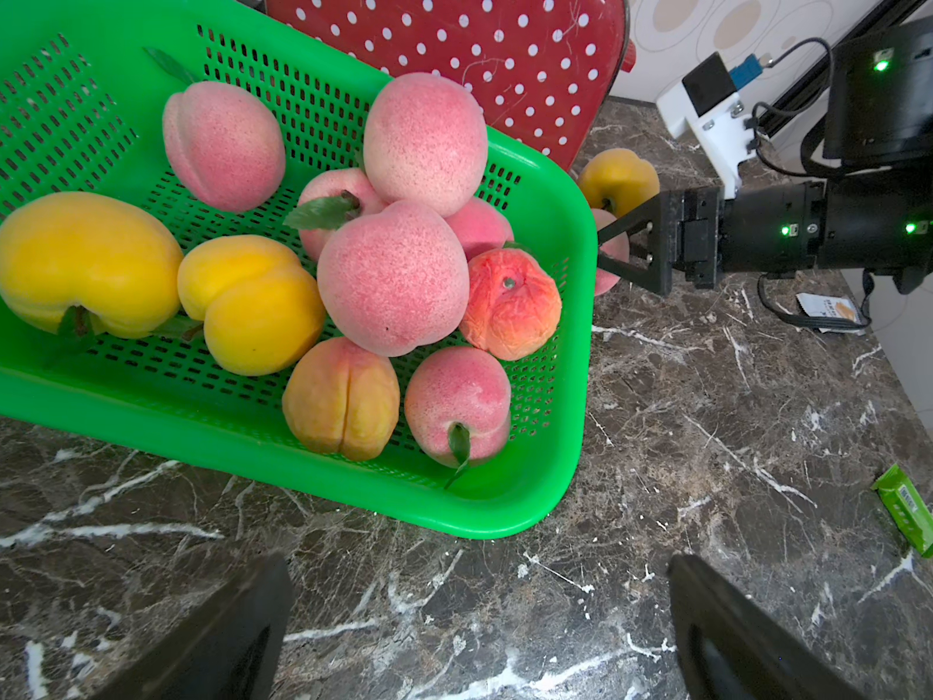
If the camera pans right, will the pink peach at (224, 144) drift toward the middle of the frame?
[a] yes
[b] no
Answer:
[b]
Swinging the camera left or right: which one points it more at the pink peach?
[a] right
[b] left
Answer:
[b]
